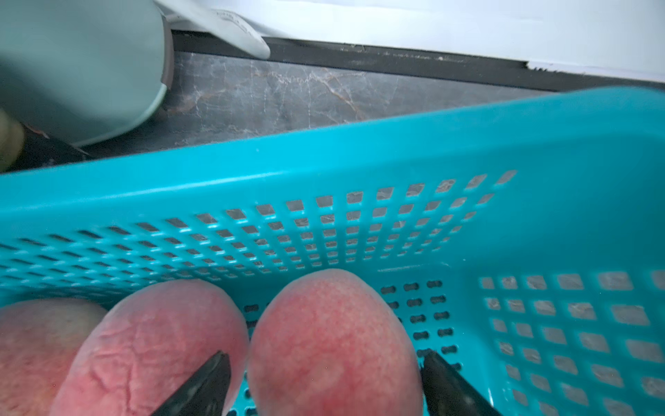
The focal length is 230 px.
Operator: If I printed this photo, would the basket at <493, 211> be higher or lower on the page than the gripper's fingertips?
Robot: higher
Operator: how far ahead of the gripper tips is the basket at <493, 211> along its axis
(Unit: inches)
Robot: ~1.1 inches
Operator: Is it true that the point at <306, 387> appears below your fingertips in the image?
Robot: yes
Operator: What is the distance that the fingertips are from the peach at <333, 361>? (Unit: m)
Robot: ~0.021 metres
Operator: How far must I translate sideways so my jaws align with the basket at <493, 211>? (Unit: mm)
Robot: 72 millimetres to the right
